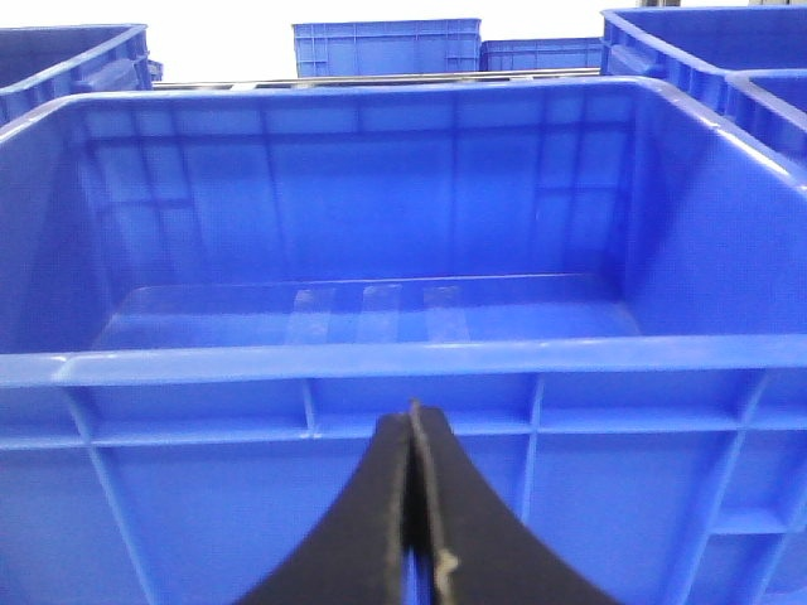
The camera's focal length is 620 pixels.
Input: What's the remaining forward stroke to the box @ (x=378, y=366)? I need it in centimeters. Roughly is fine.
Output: 6 cm
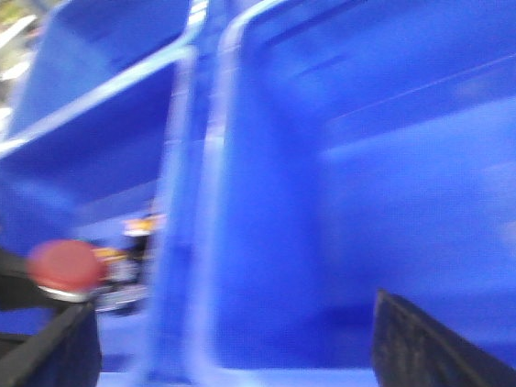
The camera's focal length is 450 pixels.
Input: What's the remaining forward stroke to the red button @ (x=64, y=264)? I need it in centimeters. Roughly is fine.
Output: 13 cm
